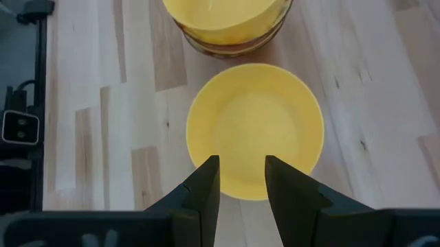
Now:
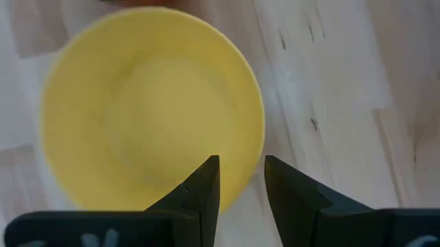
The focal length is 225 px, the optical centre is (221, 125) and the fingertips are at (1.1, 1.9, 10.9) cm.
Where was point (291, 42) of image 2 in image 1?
[344, 84]
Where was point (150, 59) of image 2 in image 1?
[246, 93]
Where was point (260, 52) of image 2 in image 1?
[319, 91]
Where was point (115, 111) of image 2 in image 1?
[219, 125]
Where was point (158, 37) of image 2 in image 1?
[255, 80]
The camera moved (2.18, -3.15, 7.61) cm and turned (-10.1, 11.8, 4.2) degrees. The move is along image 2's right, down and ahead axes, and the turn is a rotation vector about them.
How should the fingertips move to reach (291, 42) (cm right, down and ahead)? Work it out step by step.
Match in image 1: (344, 84)
Lens distortion: small
With the camera's turn undone = (344, 84) rotated by (10.1, -11.8, -4.2) degrees = (289, 39)
Disparity in y = 39 - 42 = -3 px, too small to triangulate
Depth by eye ≈ 19.5 cm
Right of the camera = (x - centre x) · depth / focal length = (291 - 221) · 19.5 / 225 = 6.1 cm
Down from the camera = (y - centre y) · depth / focal length = (42 - 125) · 19.5 / 225 = -7.2 cm
Offset = (right, down, depth) - fingertips = (6.1, -7.2, 19.5) - (1.1, 1.9, 10.9) = (5.0, -9.1, 8.6) cm
Between the fingers? no
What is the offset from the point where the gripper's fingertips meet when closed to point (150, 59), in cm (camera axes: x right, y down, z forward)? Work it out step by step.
Match in image 1: (246, 93)
Lens distortion: small
With the camera's turn undone = (246, 93) rotated by (10.1, -11.8, -4.2) degrees = (195, 51)
Disparity in x = 195 - 150 = 45 px
Pixels from centre = 195 - 221 = -26 px
Depth = (focal length · move right - pixels from centre · move ahead) / disparity = (225 · 2.18 - (-26) · 7.61) / 45 = (490.5 - (-197.86)) / 45 = 688.36 / 45 = 15.3 cm
Right of the camera = (x - centre x) · depth / focal length = (150 - 221) · 15.3 / 225 = -4.8 cm
Down from the camera = (y - centre y) · depth / focal length = (59 - 125) · 15.3 / 225 = -4.5 cm
Offset = (right, down, depth) - fingertips = (-4.8, -4.5, 15.3) - (1.1, 1.9, 10.9) = (-5.9, -6.4, 4.4) cm
Between the fingers? no
